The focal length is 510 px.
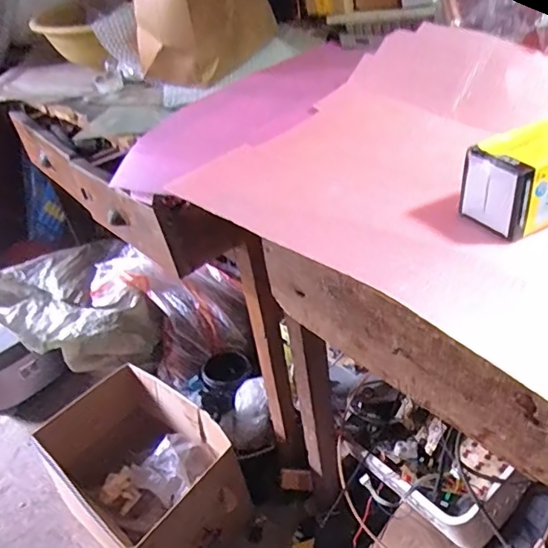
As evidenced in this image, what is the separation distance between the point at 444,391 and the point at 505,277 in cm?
16.8

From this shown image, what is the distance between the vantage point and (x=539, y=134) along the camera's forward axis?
41.8 cm

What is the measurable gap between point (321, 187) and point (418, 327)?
172 mm

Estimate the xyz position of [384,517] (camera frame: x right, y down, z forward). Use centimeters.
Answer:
(19.6, 42.9, 88.9)

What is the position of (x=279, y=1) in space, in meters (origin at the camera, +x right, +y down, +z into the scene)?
(0.013, -0.583, 1.094)

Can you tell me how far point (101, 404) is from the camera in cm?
113.9

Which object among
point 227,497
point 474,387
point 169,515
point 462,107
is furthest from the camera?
point 227,497

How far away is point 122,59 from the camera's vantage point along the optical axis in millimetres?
996

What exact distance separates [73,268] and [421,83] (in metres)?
1.081

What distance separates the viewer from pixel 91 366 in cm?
132.6

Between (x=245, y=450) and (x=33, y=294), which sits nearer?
(x=245, y=450)

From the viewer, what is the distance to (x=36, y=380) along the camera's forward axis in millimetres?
1383

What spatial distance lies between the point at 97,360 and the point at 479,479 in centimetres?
93.2

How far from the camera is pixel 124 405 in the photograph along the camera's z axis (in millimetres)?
1157

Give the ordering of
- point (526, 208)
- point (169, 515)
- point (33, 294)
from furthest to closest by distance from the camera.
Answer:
point (33, 294)
point (169, 515)
point (526, 208)

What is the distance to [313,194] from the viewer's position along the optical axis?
20.07 inches

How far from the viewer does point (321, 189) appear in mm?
518

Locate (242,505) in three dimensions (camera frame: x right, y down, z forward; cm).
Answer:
(-6.1, 46.2, 103.4)

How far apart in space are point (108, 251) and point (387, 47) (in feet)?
3.315

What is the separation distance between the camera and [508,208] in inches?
15.68

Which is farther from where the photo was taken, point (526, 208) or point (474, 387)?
point (474, 387)

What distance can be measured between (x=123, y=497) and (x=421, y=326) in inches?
33.24

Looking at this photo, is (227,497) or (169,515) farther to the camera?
(227,497)
